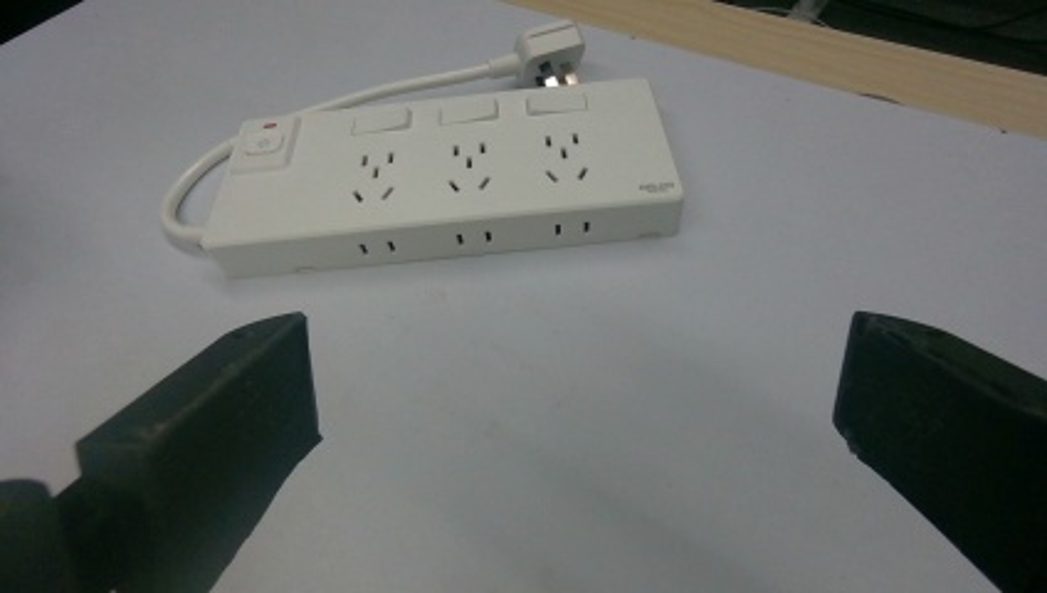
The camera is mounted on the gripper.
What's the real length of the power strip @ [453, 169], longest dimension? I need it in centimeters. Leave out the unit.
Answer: 25
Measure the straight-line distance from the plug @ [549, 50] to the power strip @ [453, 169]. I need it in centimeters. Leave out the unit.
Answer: 9
